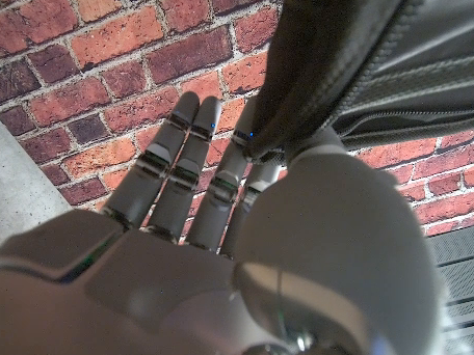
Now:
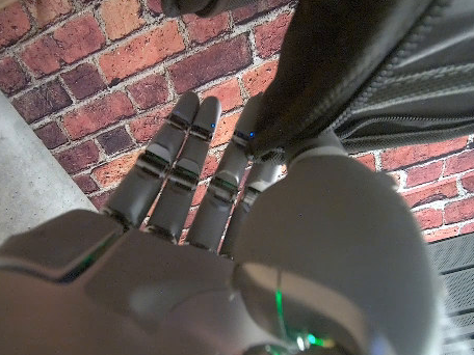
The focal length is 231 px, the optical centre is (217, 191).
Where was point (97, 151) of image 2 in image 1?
[68, 139]
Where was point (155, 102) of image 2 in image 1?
[131, 90]
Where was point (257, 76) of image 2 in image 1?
[237, 70]
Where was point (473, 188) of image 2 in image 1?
[438, 192]
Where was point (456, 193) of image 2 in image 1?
[424, 196]
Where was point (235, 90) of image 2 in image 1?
[214, 84]
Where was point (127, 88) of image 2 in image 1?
[101, 74]
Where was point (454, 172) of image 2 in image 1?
[422, 176]
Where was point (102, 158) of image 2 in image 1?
[73, 147]
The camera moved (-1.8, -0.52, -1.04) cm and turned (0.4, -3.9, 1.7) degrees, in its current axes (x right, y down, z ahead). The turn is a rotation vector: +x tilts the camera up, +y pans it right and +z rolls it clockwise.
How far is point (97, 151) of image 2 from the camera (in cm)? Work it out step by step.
Same point in image 1: (68, 139)
Lens distortion: small
Without the rotation = (68, 139) rotated by (-0.4, 3.9, -1.7) degrees = (88, 147)
Parallax in x = 88 - 97 = -9 px, too small to triangulate
Depth by eye ≈ 61.4 cm
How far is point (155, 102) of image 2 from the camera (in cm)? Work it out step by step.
Same point in image 1: (131, 90)
Lens distortion: small, but non-square pixels can throw off triangulation
Depth by eye ≈ 55.2 cm
